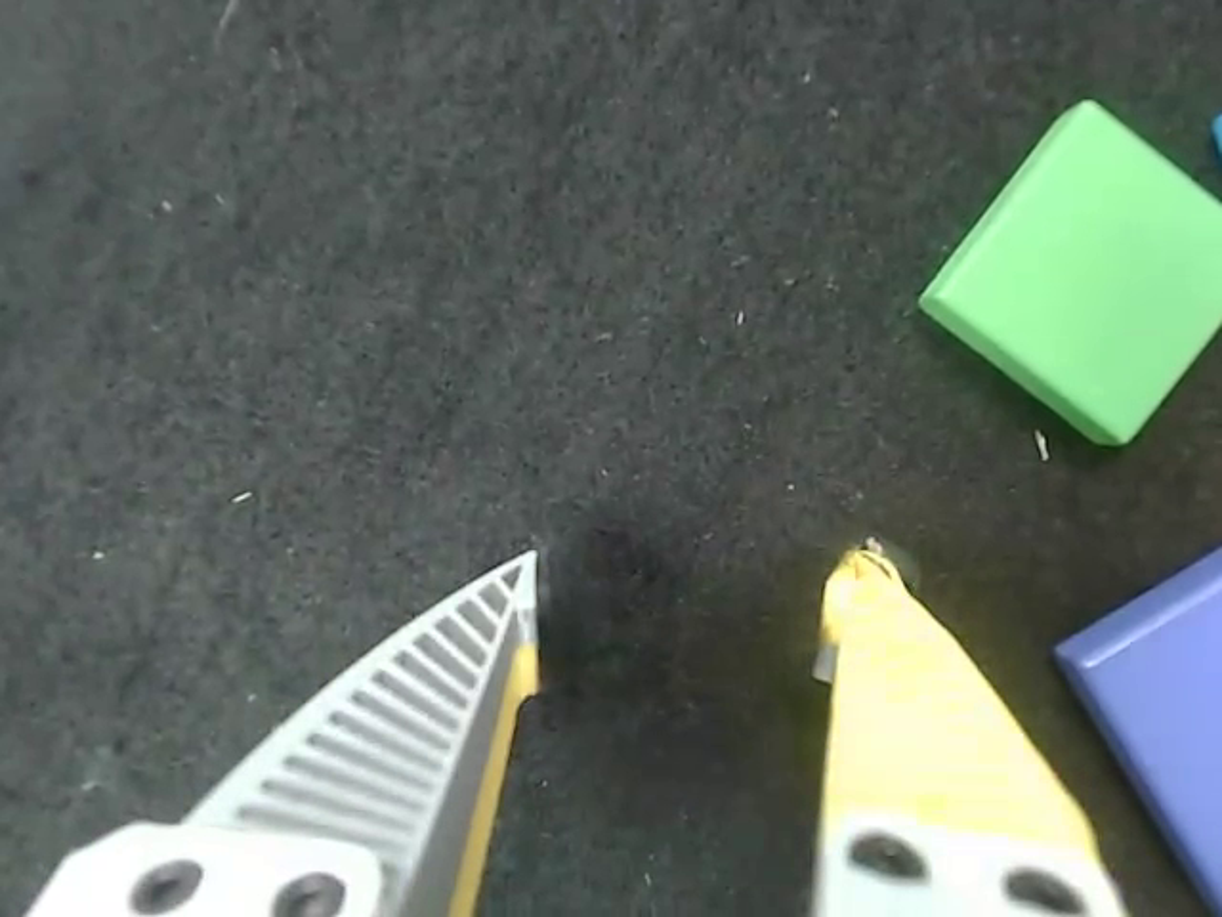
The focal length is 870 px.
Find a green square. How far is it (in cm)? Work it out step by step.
Location: (1089, 268)
Edge pixels: (1015, 381), (1179, 170)
Apparent size = sqrt((1179 - 1015)**2 + (381 - 170)**2) = 267 px
True size ~ 3.5 cm
Depth = focal length * true size / apparent size = 870 * 3.5 / 267 = 11.4 cm
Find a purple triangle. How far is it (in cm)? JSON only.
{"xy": [1165, 690], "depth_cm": 12.6}
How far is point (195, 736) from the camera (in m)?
0.135
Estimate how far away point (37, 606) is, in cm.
13.4
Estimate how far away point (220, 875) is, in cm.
7.0
